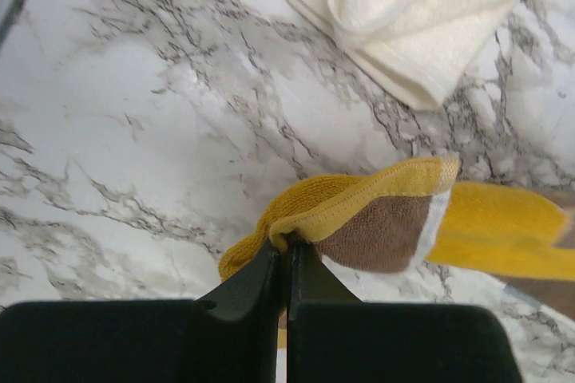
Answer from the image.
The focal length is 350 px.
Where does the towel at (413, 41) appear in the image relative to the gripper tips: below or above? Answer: above
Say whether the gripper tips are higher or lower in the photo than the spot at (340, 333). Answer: higher
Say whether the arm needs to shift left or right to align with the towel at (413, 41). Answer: right
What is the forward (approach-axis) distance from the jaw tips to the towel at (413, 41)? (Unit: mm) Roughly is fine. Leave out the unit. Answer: 159
